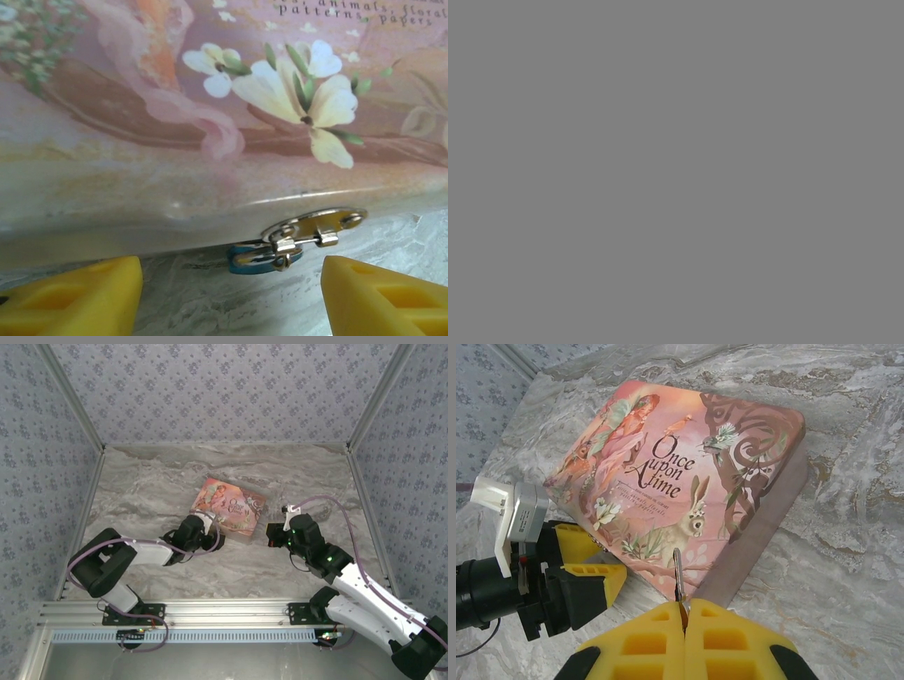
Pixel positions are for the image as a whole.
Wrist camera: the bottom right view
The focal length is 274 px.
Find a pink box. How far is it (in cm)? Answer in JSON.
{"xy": [687, 478], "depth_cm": 23.6}
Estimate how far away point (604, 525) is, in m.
0.256
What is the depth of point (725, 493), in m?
0.212
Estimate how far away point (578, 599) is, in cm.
23.6
